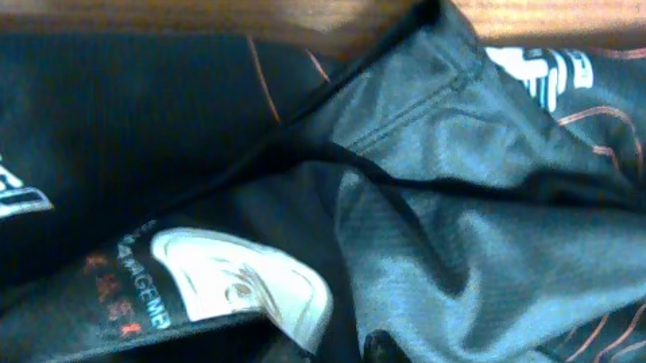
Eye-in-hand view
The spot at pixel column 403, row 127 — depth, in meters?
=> Somewhere near 0.113 m.
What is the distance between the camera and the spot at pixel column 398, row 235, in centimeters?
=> 11.4 cm, roughly.
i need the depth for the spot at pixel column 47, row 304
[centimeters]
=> 8.8 cm or so.
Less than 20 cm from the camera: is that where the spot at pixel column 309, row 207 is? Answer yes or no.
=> yes
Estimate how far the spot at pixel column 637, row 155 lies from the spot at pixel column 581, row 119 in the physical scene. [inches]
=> Straight line: 1.3 in.
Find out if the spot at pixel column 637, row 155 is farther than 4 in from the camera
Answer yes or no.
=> yes
